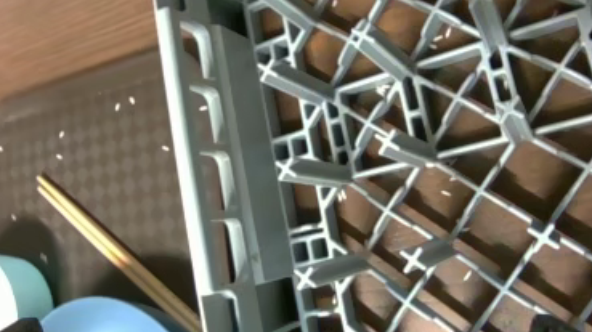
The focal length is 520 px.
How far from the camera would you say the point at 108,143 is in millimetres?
433

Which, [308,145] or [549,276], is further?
[308,145]

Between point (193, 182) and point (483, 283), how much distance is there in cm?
17.2

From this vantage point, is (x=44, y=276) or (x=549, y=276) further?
(x=44, y=276)

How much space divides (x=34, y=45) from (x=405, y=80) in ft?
1.200

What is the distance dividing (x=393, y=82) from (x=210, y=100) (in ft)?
0.362

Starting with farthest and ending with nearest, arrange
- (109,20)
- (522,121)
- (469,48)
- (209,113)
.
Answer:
(109,20) > (209,113) > (469,48) > (522,121)

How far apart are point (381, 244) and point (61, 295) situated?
0.291 m

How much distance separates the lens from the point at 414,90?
0.311 metres

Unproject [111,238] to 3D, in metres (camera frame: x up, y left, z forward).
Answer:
(-0.059, 0.150, 0.422)

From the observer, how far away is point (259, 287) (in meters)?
0.303

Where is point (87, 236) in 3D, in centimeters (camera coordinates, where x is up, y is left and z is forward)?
(-5.9, 17.5, 43.3)

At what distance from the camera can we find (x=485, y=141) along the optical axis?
290 millimetres

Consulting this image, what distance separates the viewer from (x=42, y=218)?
0.463 meters

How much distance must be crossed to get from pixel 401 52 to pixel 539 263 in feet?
0.457

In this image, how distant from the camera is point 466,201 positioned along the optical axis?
0.992 feet

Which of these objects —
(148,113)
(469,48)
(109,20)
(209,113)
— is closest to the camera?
(469,48)

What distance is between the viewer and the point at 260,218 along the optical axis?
317 mm

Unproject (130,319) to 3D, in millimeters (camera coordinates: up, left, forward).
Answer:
(-114, 122, 382)

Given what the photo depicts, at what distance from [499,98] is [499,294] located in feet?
0.352

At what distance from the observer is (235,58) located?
1.104ft

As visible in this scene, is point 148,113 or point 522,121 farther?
point 148,113

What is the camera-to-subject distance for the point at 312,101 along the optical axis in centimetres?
32.6
